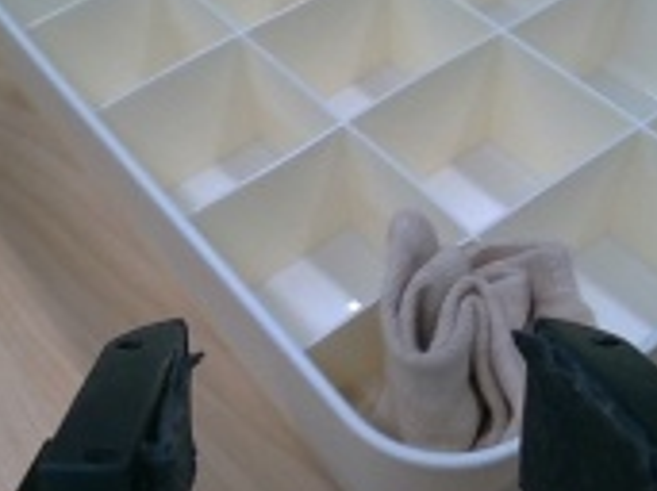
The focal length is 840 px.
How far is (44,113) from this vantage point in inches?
13.56

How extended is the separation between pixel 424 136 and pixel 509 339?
0.113m

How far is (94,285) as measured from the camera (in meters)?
0.288

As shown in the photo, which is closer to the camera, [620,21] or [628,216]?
[628,216]

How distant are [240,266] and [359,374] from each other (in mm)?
60

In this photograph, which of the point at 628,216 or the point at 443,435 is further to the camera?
the point at 628,216

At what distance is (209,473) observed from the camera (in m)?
0.241

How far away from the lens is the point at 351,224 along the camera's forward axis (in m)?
0.289

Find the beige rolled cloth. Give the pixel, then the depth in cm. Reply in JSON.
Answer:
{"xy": [462, 335], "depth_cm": 19.0}

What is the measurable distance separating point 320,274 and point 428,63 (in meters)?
0.097

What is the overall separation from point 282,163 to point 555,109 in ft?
0.300

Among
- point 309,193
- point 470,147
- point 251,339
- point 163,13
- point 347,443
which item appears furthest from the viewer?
point 163,13

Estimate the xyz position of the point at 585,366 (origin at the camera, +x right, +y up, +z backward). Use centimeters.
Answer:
(2.6, -1.3, -8.7)

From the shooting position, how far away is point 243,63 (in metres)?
0.293

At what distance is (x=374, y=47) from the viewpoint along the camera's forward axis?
1.088 ft

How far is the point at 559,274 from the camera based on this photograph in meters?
0.201

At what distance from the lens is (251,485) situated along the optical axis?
23.8 cm

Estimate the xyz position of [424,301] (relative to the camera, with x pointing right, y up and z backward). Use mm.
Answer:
(23, -14, -203)
